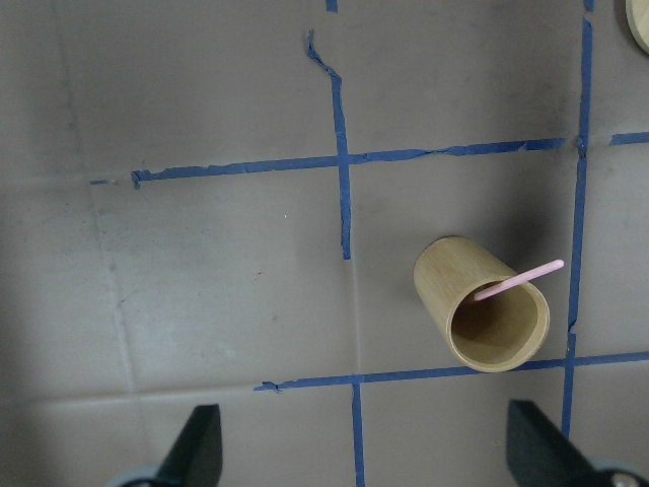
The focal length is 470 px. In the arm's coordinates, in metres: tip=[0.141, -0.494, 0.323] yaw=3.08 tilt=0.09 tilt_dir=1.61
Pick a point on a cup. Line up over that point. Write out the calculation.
Cup: at (494, 334)
Where the gripper would land: (336, 244)
Gap right in the picture ~ 0.139 m
Gap up in the picture ~ -0.072 m
Picture right, in the arm's axes = (cos(yaw), sin(yaw)) = (cos(3.08), sin(3.08)) = (-0.998, 0.062)
Picture up, in the arm's axes = (-sin(yaw), cos(yaw)) = (-0.062, -0.998)
Move = gap right * picture right + gap up * picture up = 0.139 * (-0.998, 0.062) + (-0.072) * (-0.062, -0.998) = (-0.134, 0.080) m
New position = tip + move = (0.141, -0.494) + (-0.134, 0.080) = (0.007, -0.414) m
Distance to move = sqrt((-0.134)**2 + 0.080**2) = 0.156 m
Already lined up (within 0.02 m)? 0.156 >= 0.02, so no
